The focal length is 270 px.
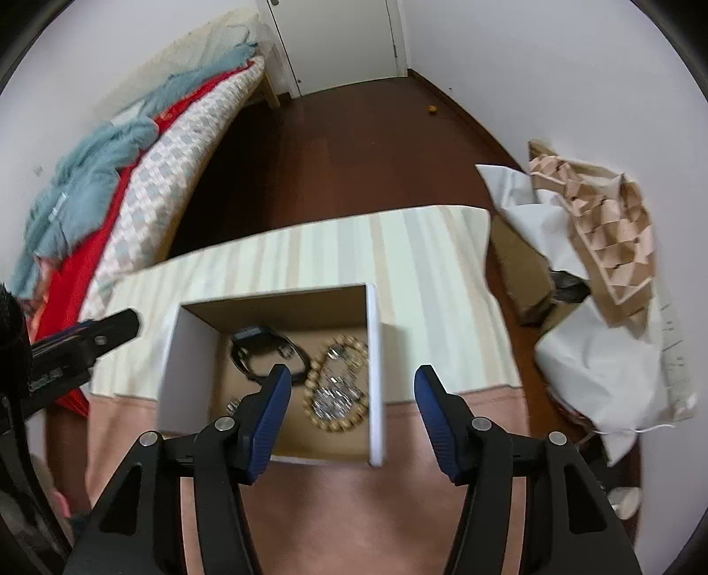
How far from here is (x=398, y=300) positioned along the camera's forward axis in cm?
25.7

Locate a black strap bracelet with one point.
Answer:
(266, 354)

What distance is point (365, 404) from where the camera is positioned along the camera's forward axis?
8.37 inches

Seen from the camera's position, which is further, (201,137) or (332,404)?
(201,137)

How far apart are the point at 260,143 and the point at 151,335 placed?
4.920 ft

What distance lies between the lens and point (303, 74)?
1.512 metres

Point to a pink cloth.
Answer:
[332, 509]

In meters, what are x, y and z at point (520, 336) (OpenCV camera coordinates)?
(0.454, 0.097, 0.630)

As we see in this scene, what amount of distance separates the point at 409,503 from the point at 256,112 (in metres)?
2.406

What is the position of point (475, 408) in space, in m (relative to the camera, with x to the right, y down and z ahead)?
(0.102, 0.090, 0.198)

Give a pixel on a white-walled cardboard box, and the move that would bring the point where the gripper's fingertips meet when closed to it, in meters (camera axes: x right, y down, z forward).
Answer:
(374,376), offset (0.012, 0.009, 0.028)

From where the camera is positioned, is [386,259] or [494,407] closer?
[494,407]

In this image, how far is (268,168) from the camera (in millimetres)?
1203

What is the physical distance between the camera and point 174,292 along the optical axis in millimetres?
319

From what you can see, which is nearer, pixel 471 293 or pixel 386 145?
pixel 471 293

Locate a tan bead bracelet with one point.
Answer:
[341,425]

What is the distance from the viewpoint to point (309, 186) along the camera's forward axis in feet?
3.502

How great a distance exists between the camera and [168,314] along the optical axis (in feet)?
0.981

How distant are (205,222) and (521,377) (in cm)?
134.6

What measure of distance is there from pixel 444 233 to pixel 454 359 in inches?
5.53

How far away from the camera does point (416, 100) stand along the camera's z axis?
52.76 inches
